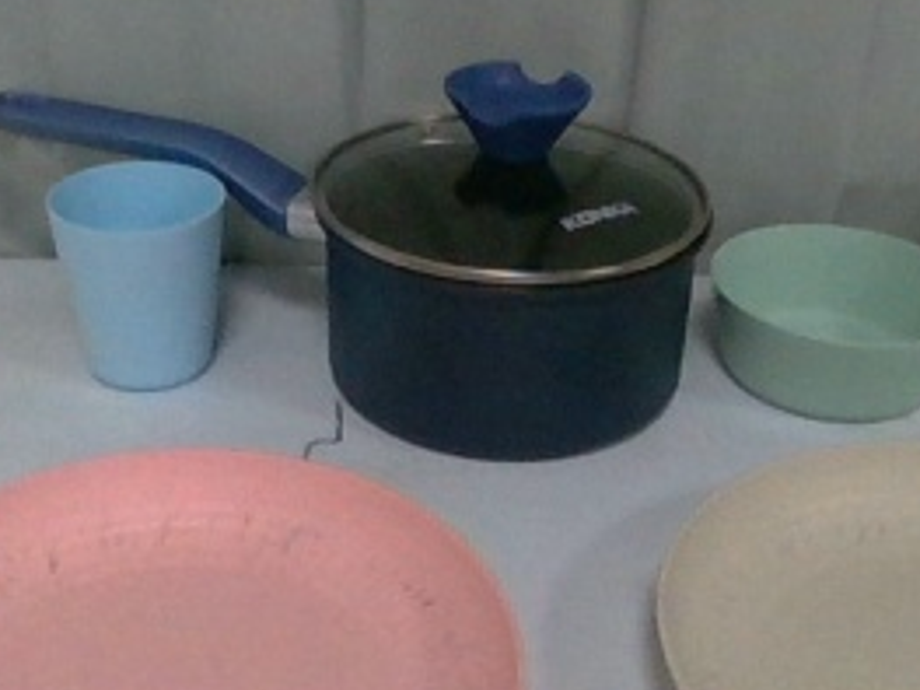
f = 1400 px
Should a planner that only sees the right half of the picture be able to grasp the blue cup?
(A) yes
(B) no

B

If I flick the blue cup sideways toward whichever left-or-right border of the image is closest, does it go left or right?
(A) right
(B) left

B

